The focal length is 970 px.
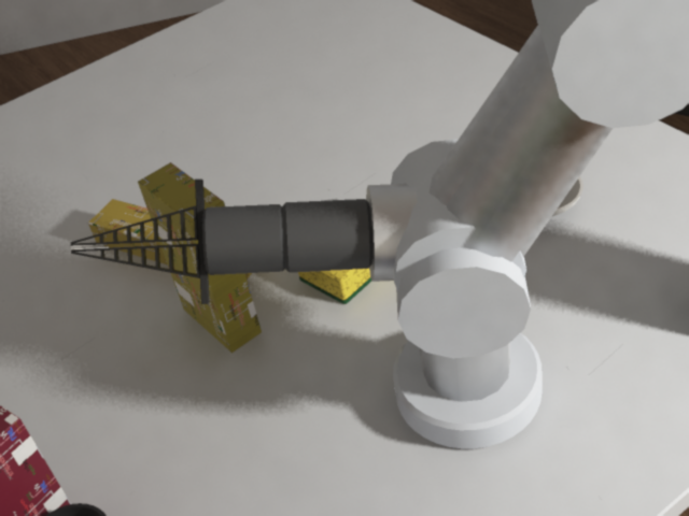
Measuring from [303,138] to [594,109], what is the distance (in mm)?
660

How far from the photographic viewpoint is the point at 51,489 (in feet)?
2.468

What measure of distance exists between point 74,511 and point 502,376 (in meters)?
0.377

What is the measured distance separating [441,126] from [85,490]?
0.625 m

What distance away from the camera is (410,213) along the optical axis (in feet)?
2.506

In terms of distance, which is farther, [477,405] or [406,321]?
[477,405]

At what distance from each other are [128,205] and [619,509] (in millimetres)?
647

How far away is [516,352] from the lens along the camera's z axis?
89.2 centimetres

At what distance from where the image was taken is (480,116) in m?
0.712

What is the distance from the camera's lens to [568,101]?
623 mm

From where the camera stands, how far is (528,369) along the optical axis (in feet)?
2.871

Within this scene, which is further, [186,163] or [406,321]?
[186,163]

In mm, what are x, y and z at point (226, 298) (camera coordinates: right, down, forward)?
(-115, 39, 944)

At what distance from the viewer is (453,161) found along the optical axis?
2.420 ft

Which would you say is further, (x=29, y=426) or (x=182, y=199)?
(x=29, y=426)

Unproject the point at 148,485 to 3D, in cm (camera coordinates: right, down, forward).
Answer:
(-17.9, 20.8, 88.2)

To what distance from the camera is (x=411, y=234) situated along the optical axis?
0.747m
